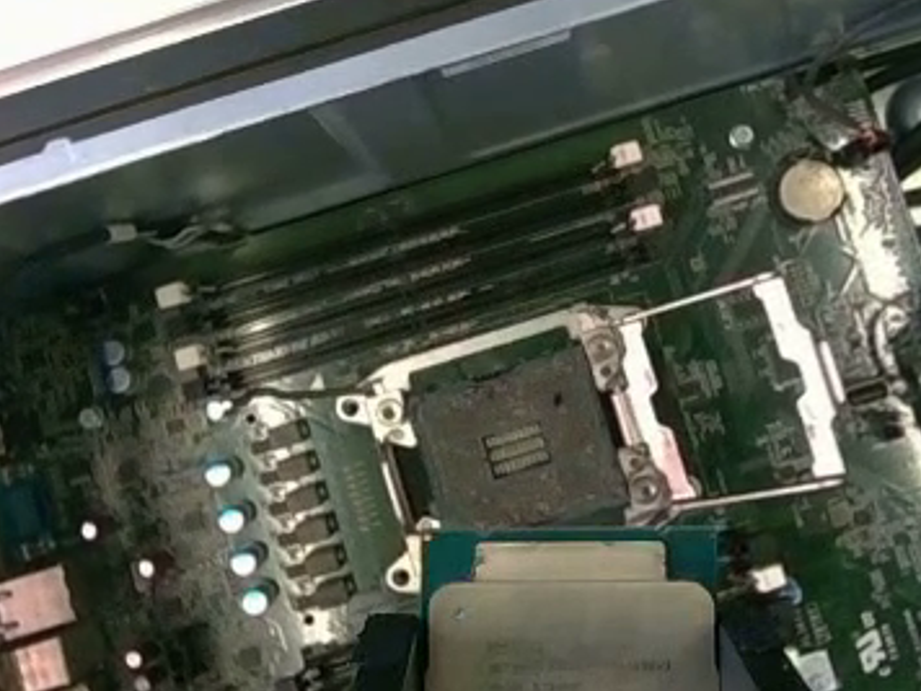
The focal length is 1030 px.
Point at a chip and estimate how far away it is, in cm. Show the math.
Pixel: (516, 443)
Edge pixels: (425, 471), (606, 426)
Apparent span = sqrt((606 - 425)^2 + (471 - 426)^2) = 187 px
True span: about 5.8 cm
Distance = focal length * true span / apparent span = 1030 * 5.8 / 187 = 31.9 cm
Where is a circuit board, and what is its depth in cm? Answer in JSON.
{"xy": [169, 399], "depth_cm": 33.0}
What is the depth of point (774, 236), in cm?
33.0
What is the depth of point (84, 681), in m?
0.308
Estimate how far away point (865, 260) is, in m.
0.329
